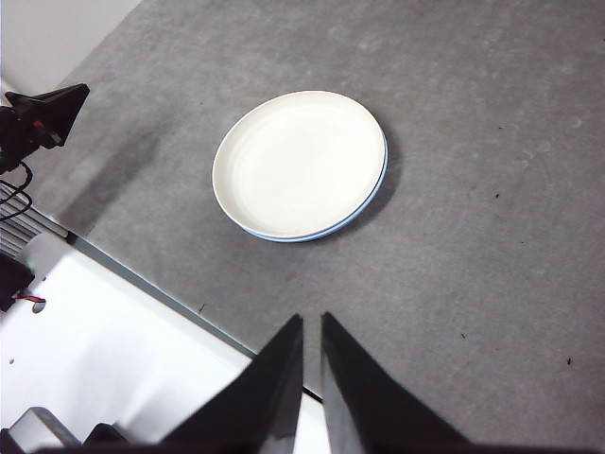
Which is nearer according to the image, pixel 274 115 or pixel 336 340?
pixel 336 340

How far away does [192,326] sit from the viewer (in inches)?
17.88

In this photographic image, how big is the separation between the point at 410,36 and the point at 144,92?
1.375 ft

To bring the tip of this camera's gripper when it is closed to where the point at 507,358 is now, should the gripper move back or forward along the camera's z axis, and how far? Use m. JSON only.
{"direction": "forward", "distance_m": 0.232}

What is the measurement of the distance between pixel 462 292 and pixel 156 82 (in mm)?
570

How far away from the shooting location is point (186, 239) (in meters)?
0.517

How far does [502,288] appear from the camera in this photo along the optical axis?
0.384 meters

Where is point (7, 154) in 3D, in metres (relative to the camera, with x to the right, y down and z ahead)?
(-0.335, -0.078, 0.472)

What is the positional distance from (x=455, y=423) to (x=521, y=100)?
34.6cm

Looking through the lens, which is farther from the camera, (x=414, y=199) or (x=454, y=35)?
(x=454, y=35)

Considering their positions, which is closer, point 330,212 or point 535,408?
point 535,408

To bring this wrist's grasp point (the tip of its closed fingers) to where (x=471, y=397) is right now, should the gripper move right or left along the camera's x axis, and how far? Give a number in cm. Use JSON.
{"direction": "right", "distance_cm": 13.0}

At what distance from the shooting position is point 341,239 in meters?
0.456

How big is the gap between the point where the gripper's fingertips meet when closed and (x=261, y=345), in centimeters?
31.7

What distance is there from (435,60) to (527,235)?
0.265 m

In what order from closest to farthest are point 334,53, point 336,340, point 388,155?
point 336,340
point 388,155
point 334,53

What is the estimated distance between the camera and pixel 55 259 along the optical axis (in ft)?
1.823

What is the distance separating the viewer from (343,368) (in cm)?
8.9

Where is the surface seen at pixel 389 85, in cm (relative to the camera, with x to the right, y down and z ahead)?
(10.2, -17.8, 54.4)

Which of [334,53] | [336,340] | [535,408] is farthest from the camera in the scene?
[334,53]

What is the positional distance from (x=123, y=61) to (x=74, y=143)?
179mm

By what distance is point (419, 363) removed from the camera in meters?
0.373

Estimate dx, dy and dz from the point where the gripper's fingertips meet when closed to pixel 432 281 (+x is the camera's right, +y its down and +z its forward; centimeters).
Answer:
(11.5, 2.3, 28.2)

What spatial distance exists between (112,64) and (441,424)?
2.752ft

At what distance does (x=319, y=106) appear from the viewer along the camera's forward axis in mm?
532

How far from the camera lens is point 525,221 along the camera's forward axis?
1.338 feet

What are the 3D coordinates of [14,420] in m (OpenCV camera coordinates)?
(-0.319, 0.211, 0.458)
